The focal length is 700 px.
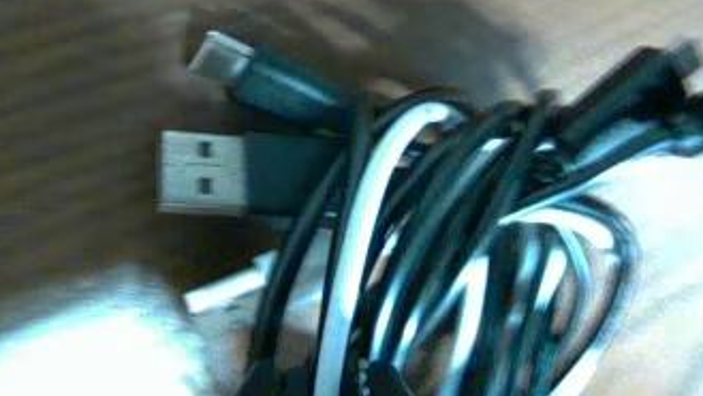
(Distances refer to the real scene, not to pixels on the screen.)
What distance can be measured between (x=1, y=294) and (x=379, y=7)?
0.255 ft

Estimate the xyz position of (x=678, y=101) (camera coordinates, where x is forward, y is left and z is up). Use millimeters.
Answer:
(116, -54, 16)

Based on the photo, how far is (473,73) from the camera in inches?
5.55

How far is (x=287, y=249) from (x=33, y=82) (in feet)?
0.142

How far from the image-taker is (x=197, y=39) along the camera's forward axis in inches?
4.19

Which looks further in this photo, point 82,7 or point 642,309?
point 642,309

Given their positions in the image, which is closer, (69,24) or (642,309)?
(69,24)

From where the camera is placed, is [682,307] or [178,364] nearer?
[178,364]

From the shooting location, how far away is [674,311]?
0.207 metres

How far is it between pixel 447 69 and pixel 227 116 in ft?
0.157

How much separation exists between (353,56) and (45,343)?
69 millimetres

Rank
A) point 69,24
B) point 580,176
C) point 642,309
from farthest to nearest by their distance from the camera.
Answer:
1. point 642,309
2. point 580,176
3. point 69,24

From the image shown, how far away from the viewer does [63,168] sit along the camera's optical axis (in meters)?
0.100

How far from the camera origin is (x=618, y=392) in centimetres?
20.0

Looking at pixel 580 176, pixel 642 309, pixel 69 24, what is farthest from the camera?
pixel 642 309

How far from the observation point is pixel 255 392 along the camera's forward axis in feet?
0.270

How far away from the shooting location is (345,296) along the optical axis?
0.309ft

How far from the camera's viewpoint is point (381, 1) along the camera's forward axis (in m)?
0.124

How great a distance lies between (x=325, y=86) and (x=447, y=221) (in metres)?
0.029

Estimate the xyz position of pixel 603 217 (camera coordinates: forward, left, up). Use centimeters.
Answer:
(13.6, -4.8, -0.3)

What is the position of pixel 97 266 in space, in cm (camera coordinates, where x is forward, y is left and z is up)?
(10.6, 3.9, -1.0)

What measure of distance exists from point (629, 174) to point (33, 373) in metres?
0.144

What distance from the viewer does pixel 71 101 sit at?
98 mm
